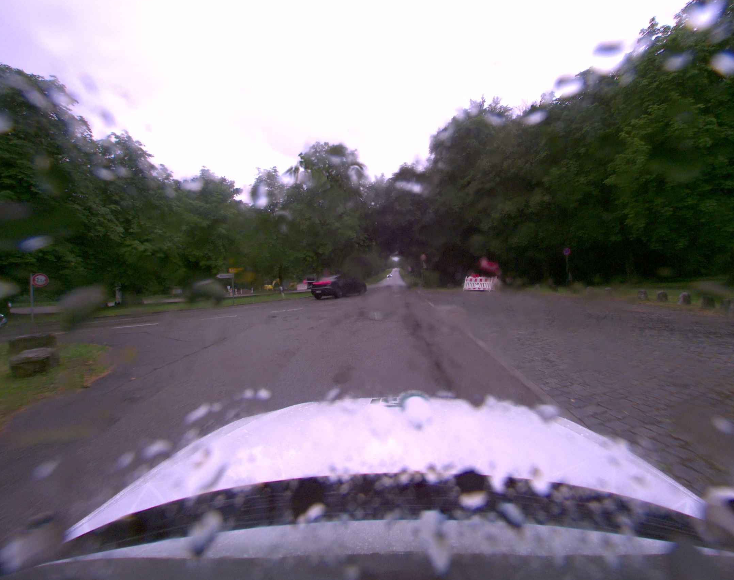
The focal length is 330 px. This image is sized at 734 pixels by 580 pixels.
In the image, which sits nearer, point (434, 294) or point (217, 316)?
point (217, 316)

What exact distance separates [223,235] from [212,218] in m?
2.19

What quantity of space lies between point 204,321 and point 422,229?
934 inches

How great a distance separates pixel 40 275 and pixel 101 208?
6901 millimetres

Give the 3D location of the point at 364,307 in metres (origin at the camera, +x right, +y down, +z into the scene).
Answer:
(-0.04, 0.74, 14.66)

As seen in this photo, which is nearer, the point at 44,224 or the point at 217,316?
the point at 217,316

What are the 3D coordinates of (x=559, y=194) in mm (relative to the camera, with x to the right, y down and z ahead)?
(15752, -7668, 25418)

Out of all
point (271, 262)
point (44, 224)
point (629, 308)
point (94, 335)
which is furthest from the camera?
point (271, 262)

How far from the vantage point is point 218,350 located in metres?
8.05

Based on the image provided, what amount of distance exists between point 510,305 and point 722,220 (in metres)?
14.2

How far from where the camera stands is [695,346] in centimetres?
568

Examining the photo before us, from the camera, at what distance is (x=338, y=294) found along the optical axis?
75.0ft

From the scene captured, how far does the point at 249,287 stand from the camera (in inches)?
3166

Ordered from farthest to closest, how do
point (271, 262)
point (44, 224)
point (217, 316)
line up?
point (271, 262), point (44, 224), point (217, 316)

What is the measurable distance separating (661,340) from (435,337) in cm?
452

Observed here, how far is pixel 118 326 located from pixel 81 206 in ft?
48.3

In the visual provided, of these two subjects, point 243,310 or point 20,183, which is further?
point 20,183

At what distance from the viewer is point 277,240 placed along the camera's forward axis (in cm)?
3541

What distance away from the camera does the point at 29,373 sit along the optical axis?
21.6 ft

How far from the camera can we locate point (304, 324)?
425 inches

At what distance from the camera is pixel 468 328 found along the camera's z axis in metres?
8.35

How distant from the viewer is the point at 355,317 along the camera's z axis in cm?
1166

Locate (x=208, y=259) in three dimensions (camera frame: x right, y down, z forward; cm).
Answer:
(-1584, -314, 3464)
